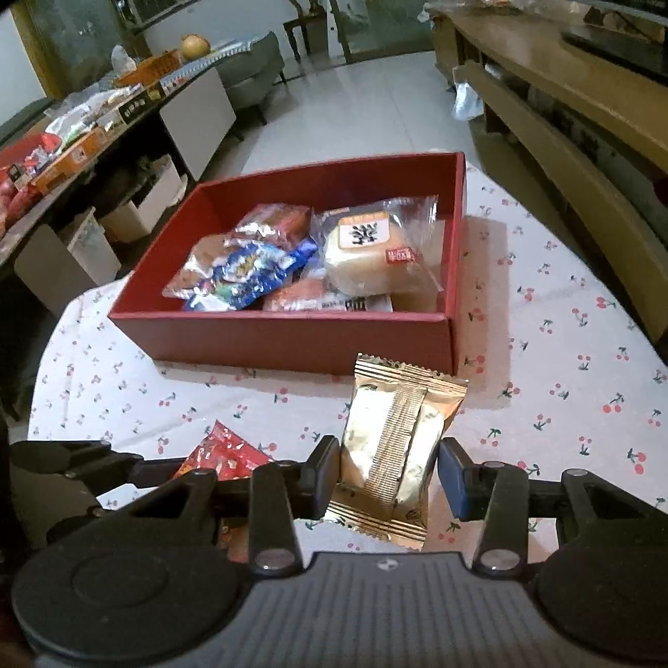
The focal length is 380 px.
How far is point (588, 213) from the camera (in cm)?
32.3
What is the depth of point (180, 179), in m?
0.91
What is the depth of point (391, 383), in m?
0.16
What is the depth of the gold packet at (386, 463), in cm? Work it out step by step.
Actual size ~ 7.2 cm
Edges: (367, 533), (414, 366)
Apparent size = sqrt((414 - 367)**2 + (533 - 366)**2) = 173 px
Depth = focal length * actual size / apparent size = 380 * 7.2 / 173 = 15.8 cm
